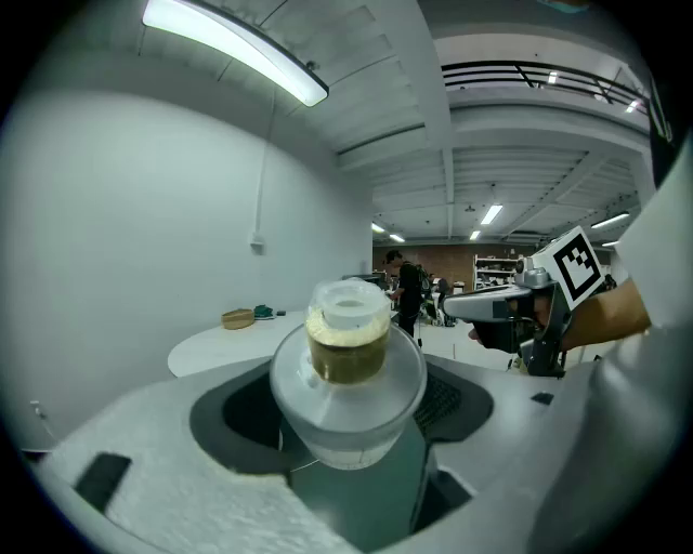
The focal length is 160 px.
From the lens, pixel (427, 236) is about 510 centimetres away.
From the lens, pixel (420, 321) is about 411 centimetres away.
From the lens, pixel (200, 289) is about 80 centimetres away.
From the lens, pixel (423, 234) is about 498 centimetres away.
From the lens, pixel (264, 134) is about 102 centimetres away.
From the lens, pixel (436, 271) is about 536 centimetres away.
